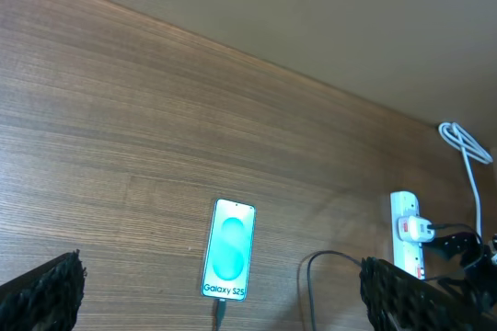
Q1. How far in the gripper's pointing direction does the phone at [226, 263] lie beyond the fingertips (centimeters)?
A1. about 27.0 cm

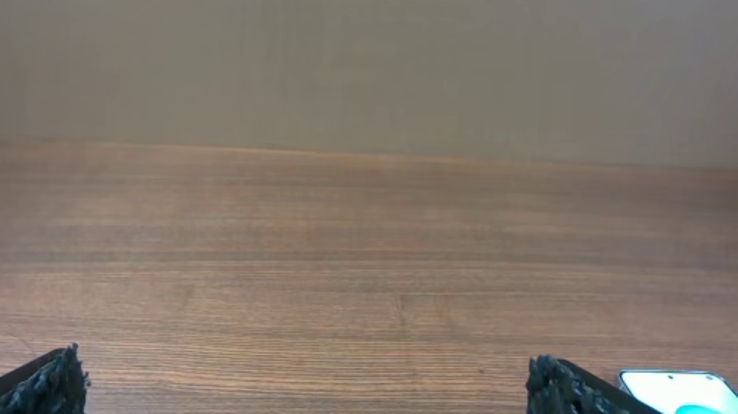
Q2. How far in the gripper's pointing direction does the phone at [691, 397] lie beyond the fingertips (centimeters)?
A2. about 15.1 cm

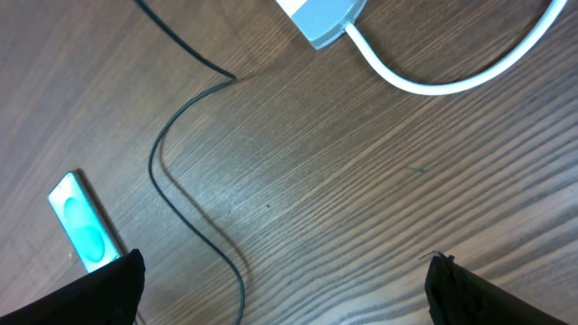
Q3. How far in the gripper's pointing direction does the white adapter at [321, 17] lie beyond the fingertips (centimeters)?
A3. about 19.3 cm

